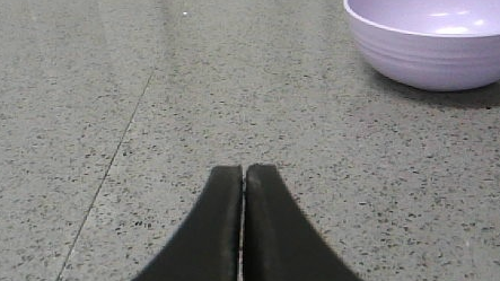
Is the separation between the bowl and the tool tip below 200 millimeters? No
